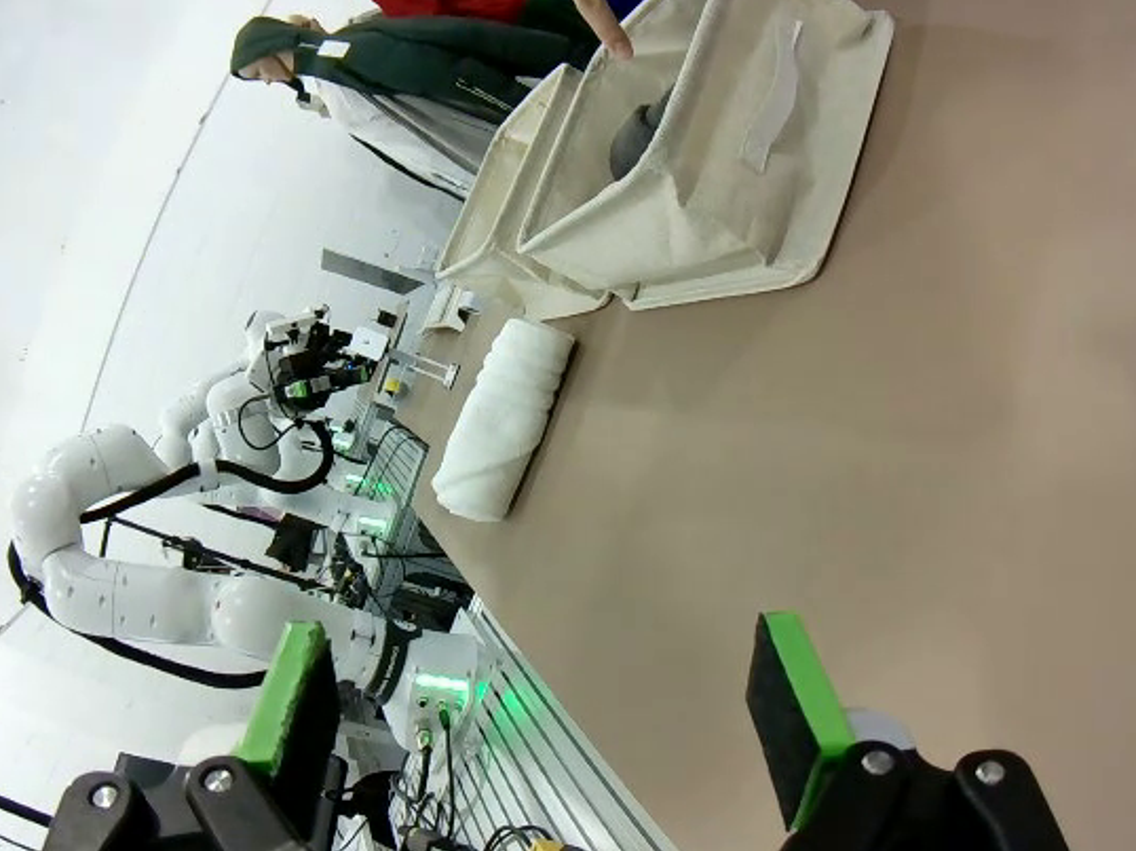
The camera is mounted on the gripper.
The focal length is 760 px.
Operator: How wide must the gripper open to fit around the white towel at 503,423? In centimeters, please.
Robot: The white towel at 503,423: about 8.5 centimeters.
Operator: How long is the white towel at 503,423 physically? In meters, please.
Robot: About 0.207 meters.
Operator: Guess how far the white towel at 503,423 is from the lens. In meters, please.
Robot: 0.747 meters, roughly.
